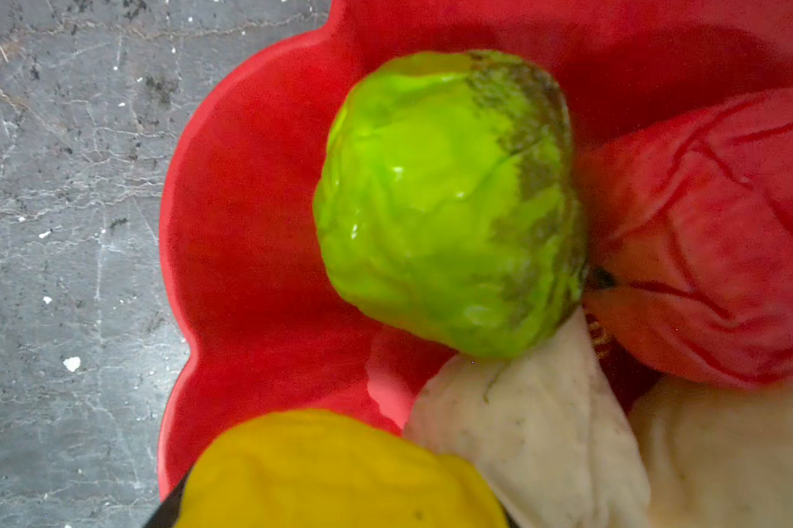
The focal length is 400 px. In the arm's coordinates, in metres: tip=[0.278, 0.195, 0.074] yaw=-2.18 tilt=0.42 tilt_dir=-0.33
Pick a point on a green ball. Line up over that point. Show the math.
Green ball: pixel (438, 202)
Going straight down, the gripper lands at: (351, 383)
Error right in the picture ≈ 0.023 m
Error up in the picture ≈ 0.060 m
Picture right, in the arm's axes = (cos(yaw), sin(yaw)) = (cos(-2.18), sin(-2.18)) = (-0.572, -0.820)
Picture up, in the arm's axes = (-sin(yaw), cos(yaw)) = (0.820, -0.572)
Move = error right * picture right + error up * picture up = 0.023 * (-0.572, -0.820) + 0.060 * (0.820, -0.572) = (0.036, -0.053) m
New position = tip + move = (0.278, 0.195) + (0.036, -0.053) = (0.314, 0.142) m
Length of the move = sqrt(0.036^2 + (-0.053)^2) = 0.064 m
Already lined up (within 0.02 m)? 0.064 >= 0.02, so no
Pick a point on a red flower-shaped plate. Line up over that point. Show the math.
Red flower-shaped plate: pixel (259, 237)
Going straight down, the gripper lands at: (351, 383)
Error right in the picture ≈ -0.026 m
Error up in the picture ≈ 0.051 m
Picture right, in the arm's axes = (cos(yaw), sin(yaw)) = (cos(-2.18), sin(-2.18)) = (-0.572, -0.820)
Picture up, in the arm's axes = (-sin(yaw), cos(yaw)) = (0.820, -0.572)
Move = error right * picture right + error up * picture up = -0.026 * (-0.572, -0.820) + 0.051 * (0.820, -0.572) = (0.057, -0.008) m
New position = tip + move = (0.278, 0.195) + (0.057, -0.008) = (0.335, 0.187) m
Length of the move = sqrt(0.057^2 + (-0.008)^2) = 0.058 m
Already lined up (within 0.02 m)? 0.058 >= 0.02, so no
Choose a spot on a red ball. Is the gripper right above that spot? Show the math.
Red ball: pixel (756, 245)
Going straight down, the gripper lands at: (351, 383)
Error right in the picture ≈ 0.087 m
Error up in the picture ≈ 0.051 m
Picture right, in the arm's axes = (cos(yaw), sin(yaw)) = (cos(-2.18), sin(-2.18)) = (-0.572, -0.820)
Picture up, in the arm's axes = (-sin(yaw), cos(yaw)) = (0.820, -0.572)
Move = error right * picture right + error up * picture up = 0.087 * (-0.572, -0.820) + 0.051 * (0.820, -0.572) = (-0.008, -0.101) m
New position = tip + move = (0.278, 0.195) + (-0.008, -0.101) = (0.270, 0.094) m
Length of the move = sqrt((-0.008)^2 + (-0.101)^2) = 0.101 m
Lined up (within 0.02 m)? 0.101 >= 0.02, so no
